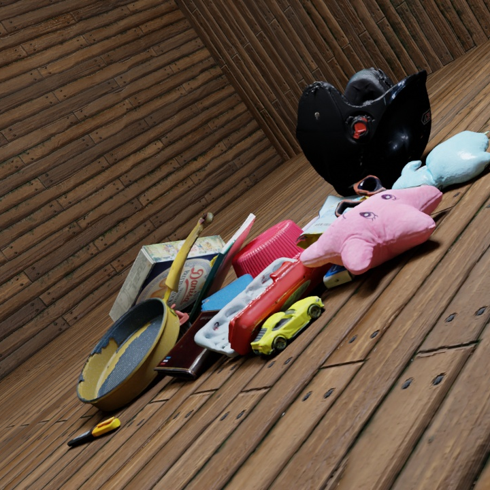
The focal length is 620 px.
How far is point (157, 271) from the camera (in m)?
1.143
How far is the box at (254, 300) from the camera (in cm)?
84.6
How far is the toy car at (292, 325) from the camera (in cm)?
75.6
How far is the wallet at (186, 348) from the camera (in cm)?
89.6
